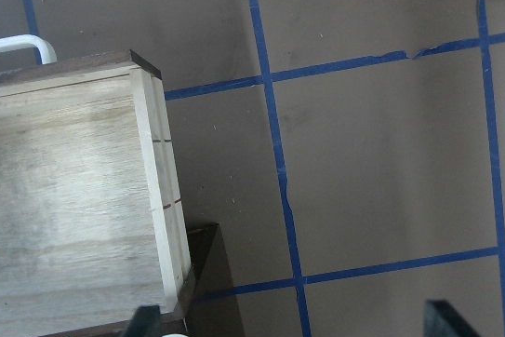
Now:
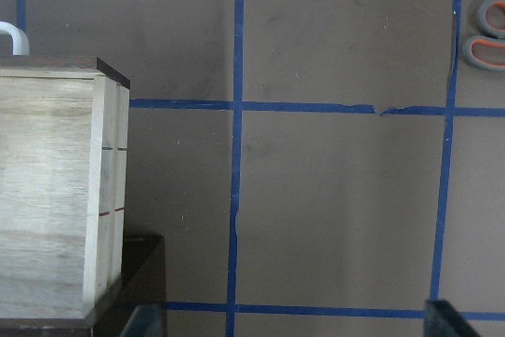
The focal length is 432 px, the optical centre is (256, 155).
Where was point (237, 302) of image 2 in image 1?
[304, 274]
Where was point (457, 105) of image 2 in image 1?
[490, 33]
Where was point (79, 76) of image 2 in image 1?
[114, 74]
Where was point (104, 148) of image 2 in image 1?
[154, 141]
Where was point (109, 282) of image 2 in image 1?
[184, 274]
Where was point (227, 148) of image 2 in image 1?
[264, 123]
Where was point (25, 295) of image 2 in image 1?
[102, 303]
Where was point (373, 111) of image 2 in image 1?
[405, 56]
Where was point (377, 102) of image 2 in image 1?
[408, 47]
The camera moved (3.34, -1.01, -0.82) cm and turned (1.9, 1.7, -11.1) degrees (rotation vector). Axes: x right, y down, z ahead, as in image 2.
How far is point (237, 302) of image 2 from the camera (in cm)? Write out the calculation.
Same point in image 1: (304, 274)
Lens distortion: small
Without the rotation = (304, 274) rotated by (-1.9, -1.7, 11.1) degrees = (266, 295)
Disparity in x = 266 - 237 = 29 px
Pixels from centre = 266 - 256 = 10 px
Depth = (focal length * move right - pixels from centre * move ahead) / disparity = (432 * 3.34 - 10 * (-0.82)) / 29 = (1442.88 - (-8.2)) / 29 = 1451.08 / 29 = 50.0 cm
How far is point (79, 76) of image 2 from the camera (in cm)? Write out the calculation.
Same point in image 1: (114, 74)
Lens distortion: small
Without the rotation = (114, 74) rotated by (-1.9, -1.7, 11.1) degrees = (118, 61)
Disparity in x = 118 - 79 = 39 px
Pixels from centre = 118 - 256 = -138 px
Depth = (focal length * move right - pixels from centre * move ahead) / disparity = (432 * 3.34 - (-138) * (-0.82)) / 39 = (1442.88 - 113.16) / 39 = 1329.72 / 39 = 34.1 cm
